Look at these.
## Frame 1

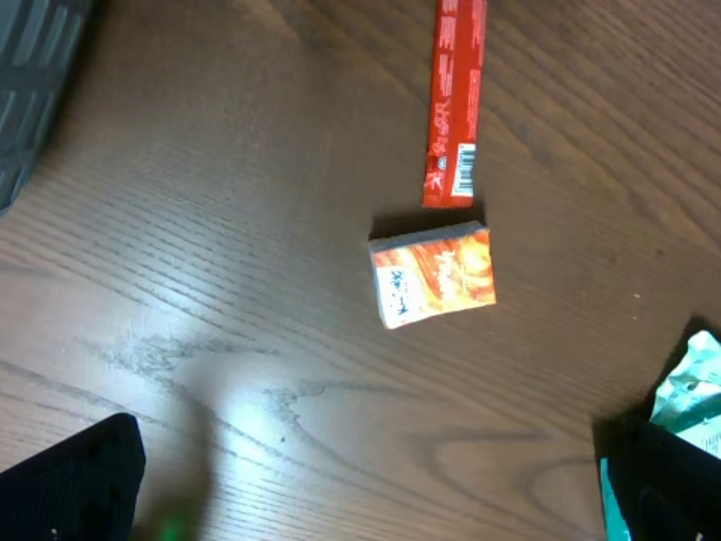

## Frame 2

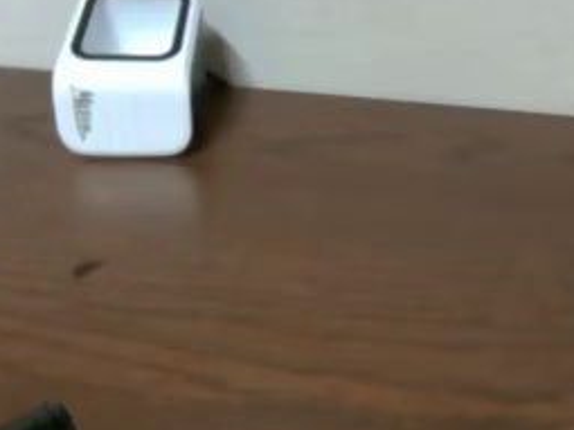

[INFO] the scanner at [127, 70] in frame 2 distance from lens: 20 inches
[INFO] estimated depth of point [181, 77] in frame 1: 11 inches
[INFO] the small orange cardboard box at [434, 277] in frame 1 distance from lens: 12 inches
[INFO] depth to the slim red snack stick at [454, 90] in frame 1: 11 inches
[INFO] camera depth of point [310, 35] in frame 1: 11 inches
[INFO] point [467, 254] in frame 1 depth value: 12 inches
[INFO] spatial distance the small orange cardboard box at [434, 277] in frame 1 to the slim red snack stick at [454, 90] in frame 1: 4 inches
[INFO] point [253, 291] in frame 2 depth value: 16 inches
